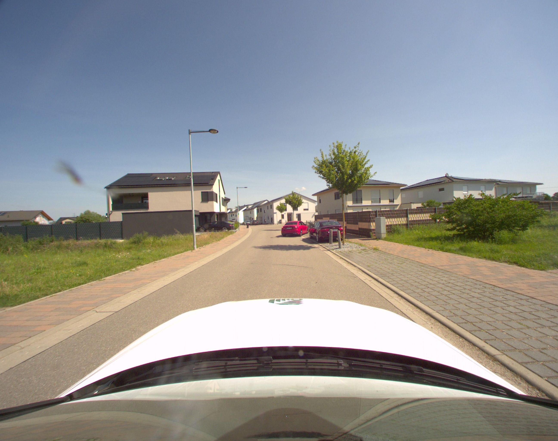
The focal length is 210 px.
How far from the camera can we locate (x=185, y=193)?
28225 millimetres

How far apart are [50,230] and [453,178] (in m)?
55.6

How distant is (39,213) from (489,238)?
11048cm

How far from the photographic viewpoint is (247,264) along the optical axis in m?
7.30

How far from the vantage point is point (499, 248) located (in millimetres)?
6958

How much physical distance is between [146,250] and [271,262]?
7.09 meters

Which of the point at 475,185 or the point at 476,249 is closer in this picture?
the point at 476,249

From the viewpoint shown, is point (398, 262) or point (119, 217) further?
point (119, 217)

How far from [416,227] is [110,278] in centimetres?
1637

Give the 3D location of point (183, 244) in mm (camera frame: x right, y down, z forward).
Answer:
(-5924, 1481, 12388)

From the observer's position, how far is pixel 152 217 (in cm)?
2539

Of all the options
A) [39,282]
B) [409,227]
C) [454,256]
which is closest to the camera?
[39,282]

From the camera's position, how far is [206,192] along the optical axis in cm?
2857

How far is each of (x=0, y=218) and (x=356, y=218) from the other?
104689 millimetres

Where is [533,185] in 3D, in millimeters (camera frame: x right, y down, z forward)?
(48520, -6419, 40485)

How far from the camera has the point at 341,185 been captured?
35.4 feet

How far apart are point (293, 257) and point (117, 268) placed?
19.7 feet

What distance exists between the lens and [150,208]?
27.7 metres

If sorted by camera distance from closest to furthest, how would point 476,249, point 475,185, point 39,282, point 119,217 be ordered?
point 39,282 < point 476,249 < point 119,217 < point 475,185

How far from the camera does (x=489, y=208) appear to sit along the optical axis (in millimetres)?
9821

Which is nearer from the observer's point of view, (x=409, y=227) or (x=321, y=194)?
(x=409, y=227)

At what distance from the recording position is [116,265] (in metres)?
7.38

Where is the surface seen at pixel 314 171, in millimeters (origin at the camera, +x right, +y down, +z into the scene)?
(1755, -2610, 11639)
